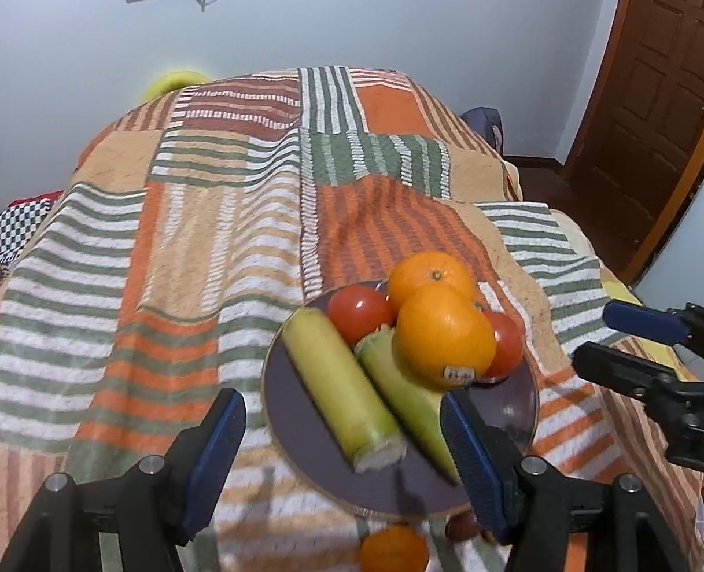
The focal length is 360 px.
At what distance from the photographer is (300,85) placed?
54.5 centimetres

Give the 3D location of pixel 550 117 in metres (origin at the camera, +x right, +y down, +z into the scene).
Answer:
(1.166, -1.002, 1.680)

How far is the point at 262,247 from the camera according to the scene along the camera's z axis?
0.981 ft

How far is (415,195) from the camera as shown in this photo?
434 mm

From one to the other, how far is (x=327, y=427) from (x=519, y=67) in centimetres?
186.8

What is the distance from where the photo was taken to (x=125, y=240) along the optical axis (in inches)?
12.05

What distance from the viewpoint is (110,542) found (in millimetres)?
129

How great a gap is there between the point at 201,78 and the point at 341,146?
0.91 m

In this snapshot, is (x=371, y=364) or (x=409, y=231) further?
(x=409, y=231)

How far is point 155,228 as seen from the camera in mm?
328

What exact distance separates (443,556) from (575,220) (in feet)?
6.41

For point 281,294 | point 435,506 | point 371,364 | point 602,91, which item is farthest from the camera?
point 602,91

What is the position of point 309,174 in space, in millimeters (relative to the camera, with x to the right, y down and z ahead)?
(-49, -133, 406)

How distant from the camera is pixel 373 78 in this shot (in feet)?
2.01

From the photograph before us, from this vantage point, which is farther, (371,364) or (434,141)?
(434,141)

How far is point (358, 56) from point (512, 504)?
56.73 inches

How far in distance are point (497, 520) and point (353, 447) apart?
0.13m

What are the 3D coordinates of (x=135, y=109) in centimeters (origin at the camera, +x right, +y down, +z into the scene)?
(-32.6, -27.3, 41.8)

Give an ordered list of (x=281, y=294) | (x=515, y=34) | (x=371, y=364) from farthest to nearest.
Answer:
1. (x=515, y=34)
2. (x=281, y=294)
3. (x=371, y=364)

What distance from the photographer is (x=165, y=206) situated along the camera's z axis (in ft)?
1.14

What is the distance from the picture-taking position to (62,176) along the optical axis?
0.99 metres

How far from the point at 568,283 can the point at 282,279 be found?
11.12 inches

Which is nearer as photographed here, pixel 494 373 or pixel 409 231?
pixel 494 373
